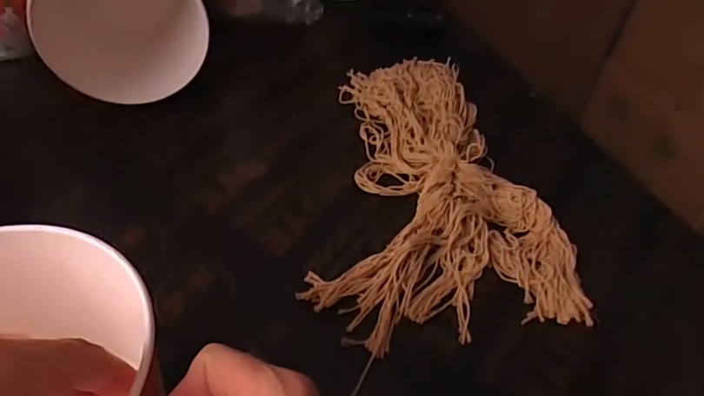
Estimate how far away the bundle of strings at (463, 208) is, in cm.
50.1
